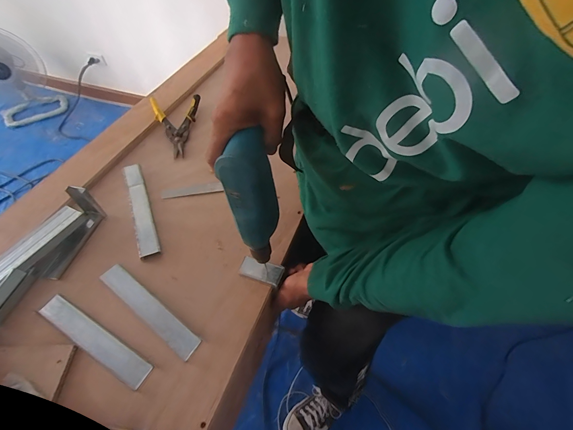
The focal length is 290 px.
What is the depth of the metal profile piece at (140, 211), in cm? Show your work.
Opposite edges: (132, 164), (150, 255)
Real size ≈ 19.7 cm
Apparent size = √((150 − 132)² + (255 − 164)²) = 93 px
Depth = focal length × real size / apparent size = 290 × 19.7 / 93 = 61.4 cm
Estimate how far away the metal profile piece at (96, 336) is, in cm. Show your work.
Opposite edges: (47, 304), (144, 379)
Real size ≈ 19.5 cm
Apparent size = √((144 − 47)² + (379 − 304)²) = 123 px
Depth = focal length × real size / apparent size = 290 × 19.5 / 123 = 46.0 cm
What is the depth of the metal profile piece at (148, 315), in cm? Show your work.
Opposite edges: (109, 268), (194, 352)
Real size ≈ 20.1 cm
Apparent size = √((194 − 109)² + (352 − 268)²) = 120 px
Depth = focal length × real size / apparent size = 290 × 20.1 / 120 = 48.6 cm
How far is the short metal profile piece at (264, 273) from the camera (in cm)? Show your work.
Opposite edges: (242, 263), (282, 278)
Real size ≈ 7.6 cm
Apparent size = √((282 − 242)² + (278 − 263)²) = 43 px
Depth = focal length × real size / apparent size = 290 × 7.6 / 43 = 51.3 cm
